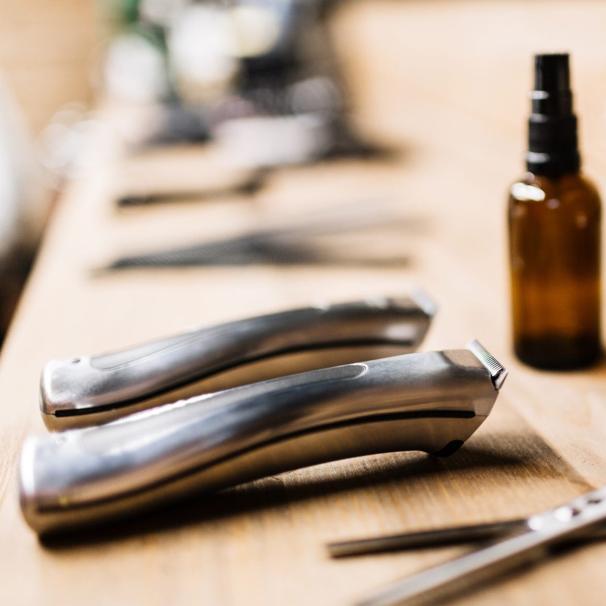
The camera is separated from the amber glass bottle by 0.45m.
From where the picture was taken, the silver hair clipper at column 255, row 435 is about 0.36m away.
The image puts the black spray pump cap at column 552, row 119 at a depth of 0.43m.
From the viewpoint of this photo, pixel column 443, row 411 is 0.38m away.
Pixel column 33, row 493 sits 0.34m from the camera.
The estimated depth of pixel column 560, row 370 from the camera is 0.46m.
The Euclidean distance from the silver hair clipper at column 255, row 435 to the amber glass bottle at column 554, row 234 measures 0.15m.
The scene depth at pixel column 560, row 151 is 0.44m.
